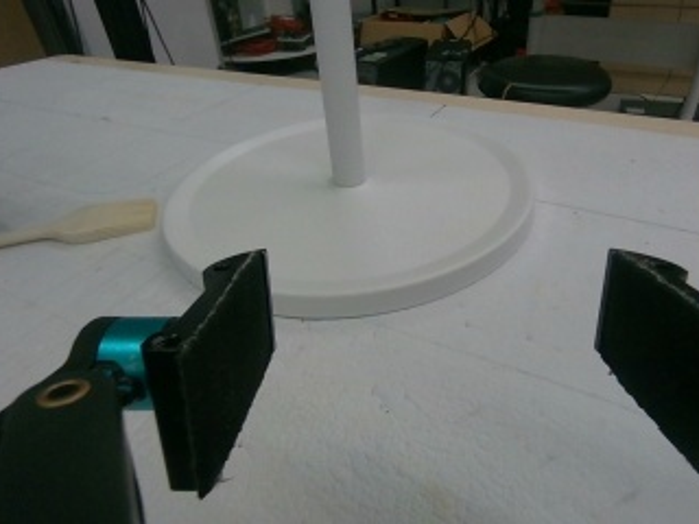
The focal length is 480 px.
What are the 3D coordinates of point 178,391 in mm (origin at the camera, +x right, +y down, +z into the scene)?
(-24, 18, 68)

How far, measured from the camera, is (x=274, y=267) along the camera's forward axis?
212 mm

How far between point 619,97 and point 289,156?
233.8cm

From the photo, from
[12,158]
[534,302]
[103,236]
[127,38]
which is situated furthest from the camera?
[127,38]

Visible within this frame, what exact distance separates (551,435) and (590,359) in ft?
0.124

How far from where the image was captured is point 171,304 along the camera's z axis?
0.712ft

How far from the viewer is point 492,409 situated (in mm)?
154

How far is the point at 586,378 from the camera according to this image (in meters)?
0.160

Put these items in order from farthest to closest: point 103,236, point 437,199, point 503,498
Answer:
point 103,236 → point 437,199 → point 503,498

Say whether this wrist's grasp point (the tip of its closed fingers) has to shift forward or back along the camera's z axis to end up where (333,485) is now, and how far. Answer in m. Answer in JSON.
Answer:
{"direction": "forward", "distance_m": 0.029}

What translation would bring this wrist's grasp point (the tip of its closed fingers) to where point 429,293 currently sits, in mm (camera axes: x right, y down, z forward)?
(16, 7, 86)

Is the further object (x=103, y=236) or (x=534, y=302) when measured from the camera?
(x=103, y=236)

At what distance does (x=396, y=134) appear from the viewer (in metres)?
0.324

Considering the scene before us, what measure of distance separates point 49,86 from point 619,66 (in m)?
2.357

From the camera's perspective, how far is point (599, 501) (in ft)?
0.416

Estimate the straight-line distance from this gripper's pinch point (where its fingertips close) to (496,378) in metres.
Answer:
0.072

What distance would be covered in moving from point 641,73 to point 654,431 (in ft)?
8.246

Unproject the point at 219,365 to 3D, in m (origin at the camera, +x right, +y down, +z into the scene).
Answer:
(-0.021, 0.017, 0.079)

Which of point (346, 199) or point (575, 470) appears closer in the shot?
point (575, 470)

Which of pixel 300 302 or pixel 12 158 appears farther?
pixel 12 158

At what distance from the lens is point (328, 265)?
0.686 ft

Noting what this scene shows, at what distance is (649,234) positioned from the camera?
8.74 inches

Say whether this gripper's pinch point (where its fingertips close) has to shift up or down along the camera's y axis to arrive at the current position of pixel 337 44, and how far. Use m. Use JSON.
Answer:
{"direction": "up", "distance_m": 0.110}

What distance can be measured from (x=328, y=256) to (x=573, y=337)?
107 mm

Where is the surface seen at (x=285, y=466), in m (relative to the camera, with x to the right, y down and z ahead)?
(-0.020, 0.063, 0.148)

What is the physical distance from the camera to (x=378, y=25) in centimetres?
250.7

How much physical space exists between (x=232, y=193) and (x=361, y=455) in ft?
0.579
